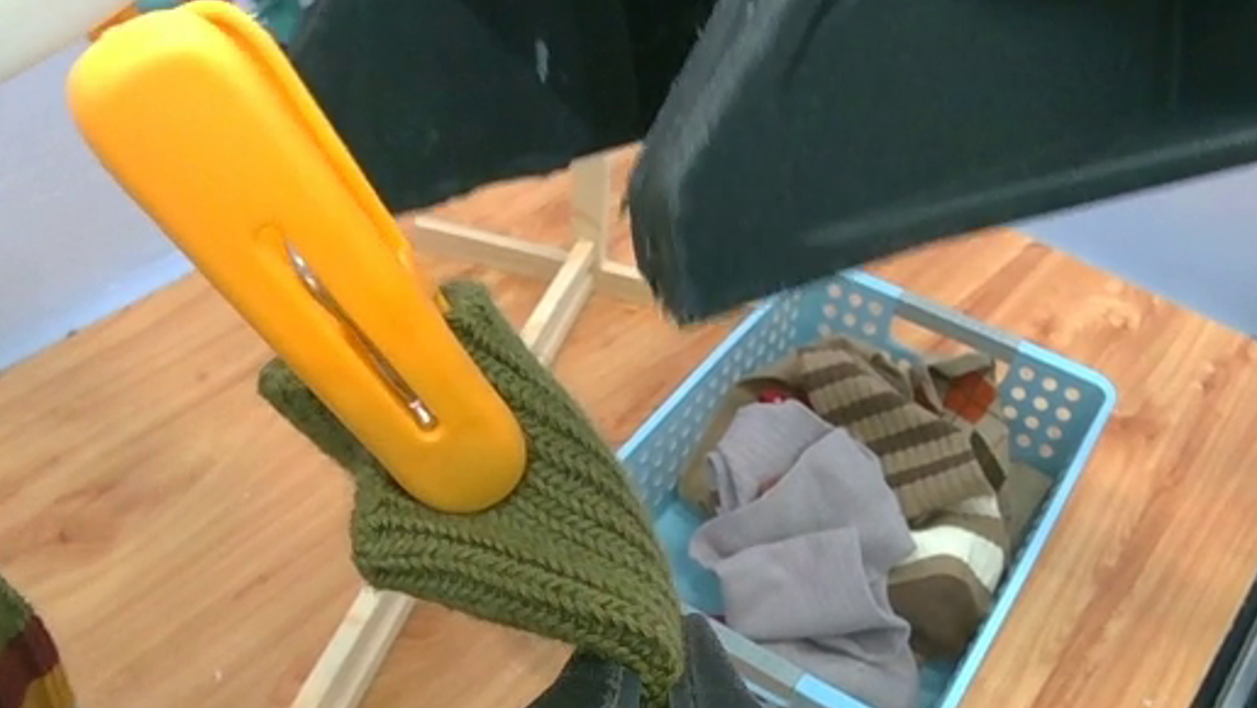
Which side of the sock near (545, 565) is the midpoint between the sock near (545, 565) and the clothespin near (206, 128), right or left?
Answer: left
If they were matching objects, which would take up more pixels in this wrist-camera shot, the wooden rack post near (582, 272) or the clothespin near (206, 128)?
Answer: the clothespin
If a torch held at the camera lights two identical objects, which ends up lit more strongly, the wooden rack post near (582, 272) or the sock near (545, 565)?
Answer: the sock
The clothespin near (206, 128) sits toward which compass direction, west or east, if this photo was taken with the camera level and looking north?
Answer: west
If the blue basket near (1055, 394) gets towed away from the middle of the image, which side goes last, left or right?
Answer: left
